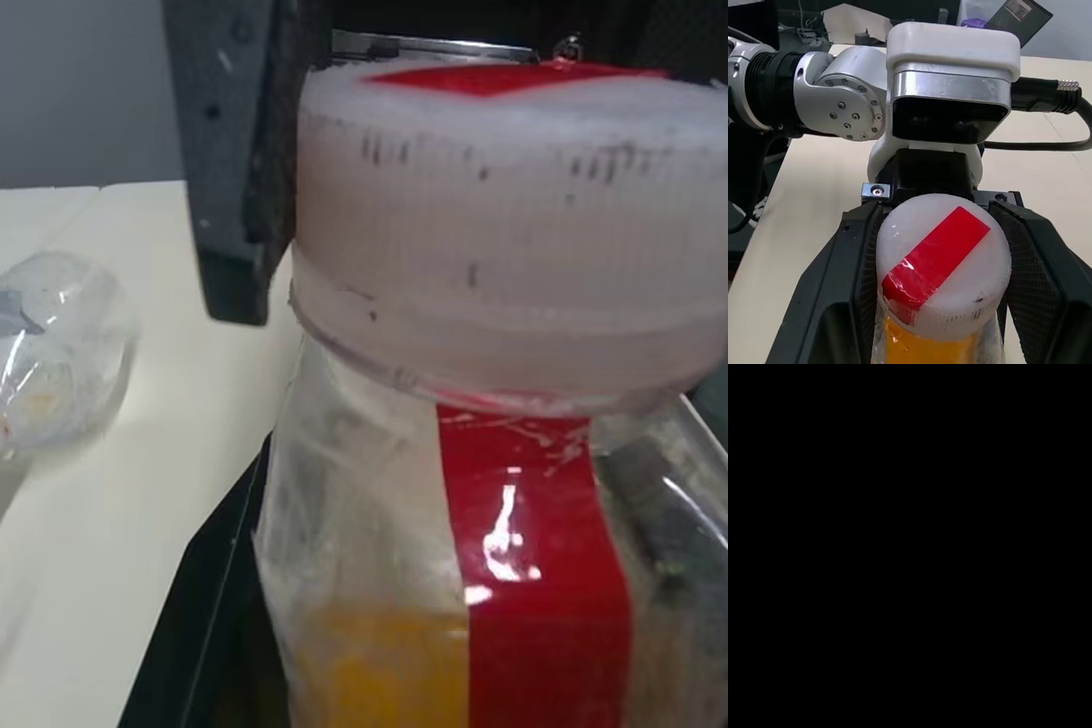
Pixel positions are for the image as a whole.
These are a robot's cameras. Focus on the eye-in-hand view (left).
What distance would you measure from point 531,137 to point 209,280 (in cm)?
3.3

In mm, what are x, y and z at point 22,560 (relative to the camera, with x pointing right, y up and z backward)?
(-134, -77, -244)

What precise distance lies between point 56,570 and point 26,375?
0.276 feet

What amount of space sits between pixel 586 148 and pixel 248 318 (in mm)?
35

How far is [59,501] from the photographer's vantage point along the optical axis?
0.269 m

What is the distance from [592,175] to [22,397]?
26.9 centimetres

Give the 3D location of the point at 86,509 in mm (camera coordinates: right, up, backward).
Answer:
(-118, -62, -264)

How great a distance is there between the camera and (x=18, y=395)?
263 mm

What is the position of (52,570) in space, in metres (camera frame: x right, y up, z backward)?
(-0.120, -0.080, -0.239)

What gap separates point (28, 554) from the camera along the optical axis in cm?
24.7

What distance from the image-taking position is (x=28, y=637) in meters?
0.216

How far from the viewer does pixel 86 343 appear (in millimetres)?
292

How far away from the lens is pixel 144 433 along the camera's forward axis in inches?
11.89

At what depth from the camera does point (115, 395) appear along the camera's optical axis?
0.330m

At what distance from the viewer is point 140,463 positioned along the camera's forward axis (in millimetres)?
285

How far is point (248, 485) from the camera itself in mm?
74
